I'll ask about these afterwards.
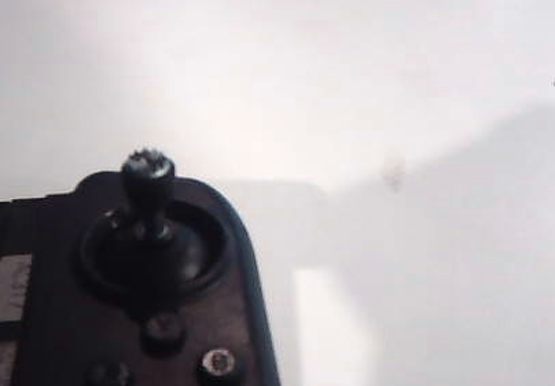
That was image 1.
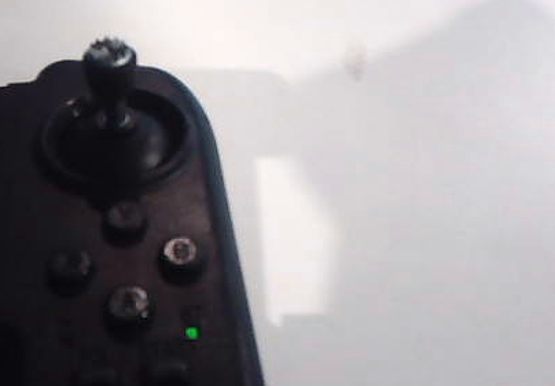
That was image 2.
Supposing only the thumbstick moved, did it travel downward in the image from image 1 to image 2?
no
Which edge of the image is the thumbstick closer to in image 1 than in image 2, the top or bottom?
bottom
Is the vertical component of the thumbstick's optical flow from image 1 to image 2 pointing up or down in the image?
up
